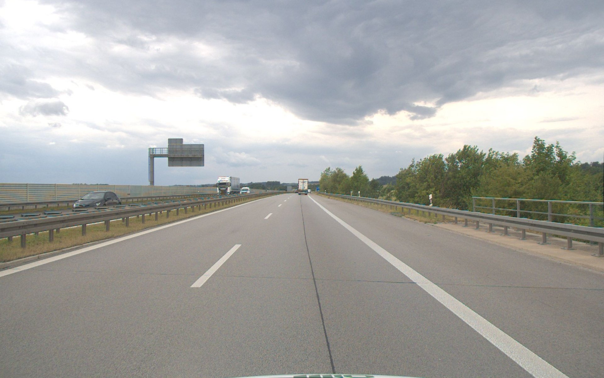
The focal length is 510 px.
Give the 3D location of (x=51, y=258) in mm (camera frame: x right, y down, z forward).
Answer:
(-5370, 1445, 10664)

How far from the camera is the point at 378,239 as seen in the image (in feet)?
51.3

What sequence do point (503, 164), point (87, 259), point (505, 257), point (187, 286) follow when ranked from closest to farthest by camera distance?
point (187, 286)
point (87, 259)
point (505, 257)
point (503, 164)

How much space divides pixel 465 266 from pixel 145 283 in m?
6.25

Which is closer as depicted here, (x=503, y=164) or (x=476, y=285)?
(x=476, y=285)

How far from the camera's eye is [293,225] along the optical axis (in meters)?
20.5

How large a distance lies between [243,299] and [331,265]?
3.45m

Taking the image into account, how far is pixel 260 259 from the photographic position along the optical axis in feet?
35.7

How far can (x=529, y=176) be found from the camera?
25760mm

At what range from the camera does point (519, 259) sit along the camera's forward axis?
1156cm

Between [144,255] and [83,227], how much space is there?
5042 millimetres

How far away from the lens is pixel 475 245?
1438cm

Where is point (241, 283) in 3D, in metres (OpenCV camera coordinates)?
(-1.04, 1.47, 8.05)

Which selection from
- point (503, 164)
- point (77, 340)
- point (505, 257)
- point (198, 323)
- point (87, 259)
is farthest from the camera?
point (503, 164)

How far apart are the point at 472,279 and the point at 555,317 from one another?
264 centimetres

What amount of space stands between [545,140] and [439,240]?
18.5m

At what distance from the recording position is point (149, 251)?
12.0 m

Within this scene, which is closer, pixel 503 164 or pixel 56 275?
pixel 56 275

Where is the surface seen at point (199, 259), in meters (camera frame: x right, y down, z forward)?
(-2.27, 1.48, 10.74)

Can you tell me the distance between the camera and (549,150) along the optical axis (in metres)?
30.3

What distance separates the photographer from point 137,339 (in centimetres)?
507

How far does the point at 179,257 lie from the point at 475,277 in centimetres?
611

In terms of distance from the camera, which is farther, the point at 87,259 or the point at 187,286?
the point at 87,259
